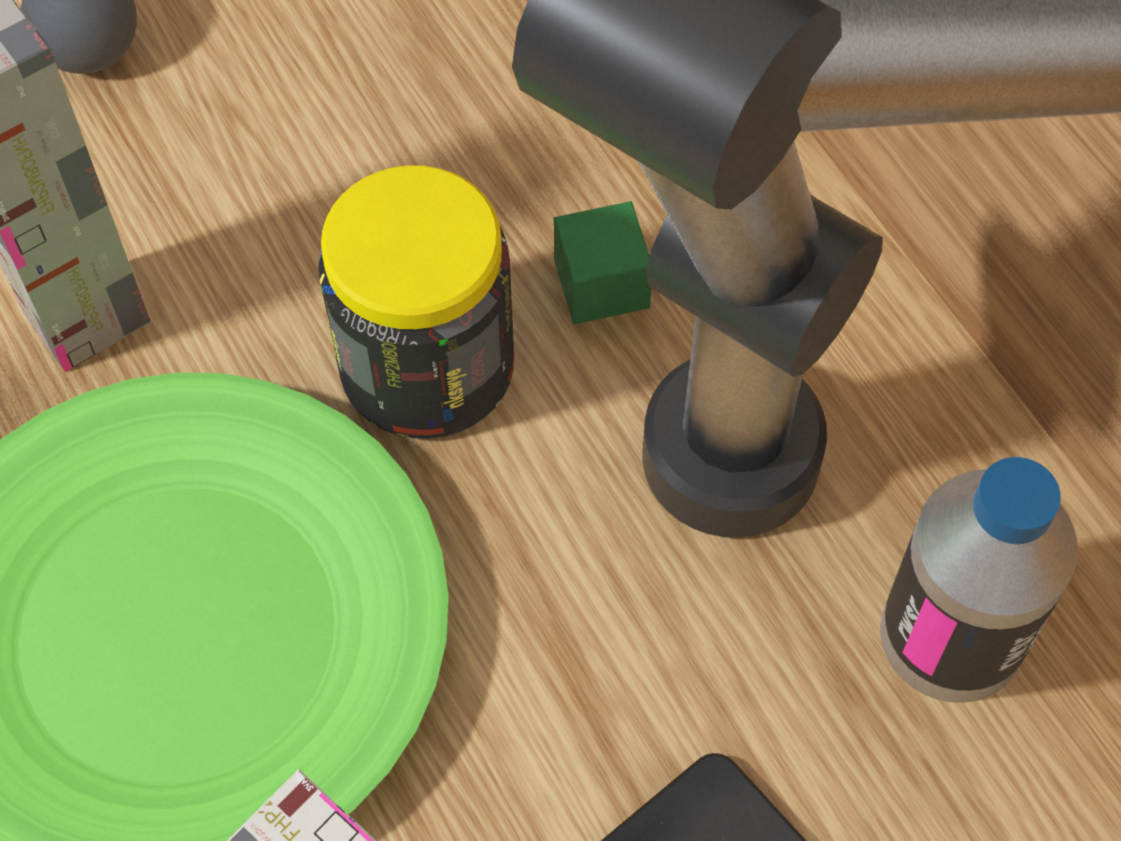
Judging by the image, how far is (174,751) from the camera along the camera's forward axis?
2.637 feet

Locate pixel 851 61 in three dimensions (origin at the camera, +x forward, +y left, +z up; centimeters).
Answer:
(52.9, -8.1, 9.9)

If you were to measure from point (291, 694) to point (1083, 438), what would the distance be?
0.37 meters

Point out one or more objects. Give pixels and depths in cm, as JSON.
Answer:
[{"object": "jar", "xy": [418, 301], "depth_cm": 78.3}, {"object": "bottle", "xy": [978, 580], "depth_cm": 72.7}]

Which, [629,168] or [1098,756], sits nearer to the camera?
[1098,756]

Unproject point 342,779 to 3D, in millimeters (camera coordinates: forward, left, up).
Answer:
(784, 90, -147)

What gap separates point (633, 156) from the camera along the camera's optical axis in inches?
20.50

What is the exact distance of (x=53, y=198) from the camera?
2.612 ft

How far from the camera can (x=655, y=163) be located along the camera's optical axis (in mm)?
515

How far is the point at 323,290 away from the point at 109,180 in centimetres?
19.5

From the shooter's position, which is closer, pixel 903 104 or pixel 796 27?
pixel 796 27

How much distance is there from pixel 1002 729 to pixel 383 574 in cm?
27.4

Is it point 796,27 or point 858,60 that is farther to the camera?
point 858,60

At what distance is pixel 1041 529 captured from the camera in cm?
70.6

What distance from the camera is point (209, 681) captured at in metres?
0.82

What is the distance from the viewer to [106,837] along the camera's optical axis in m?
0.78

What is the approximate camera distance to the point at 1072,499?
2.832ft

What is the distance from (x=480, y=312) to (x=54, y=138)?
0.611 feet
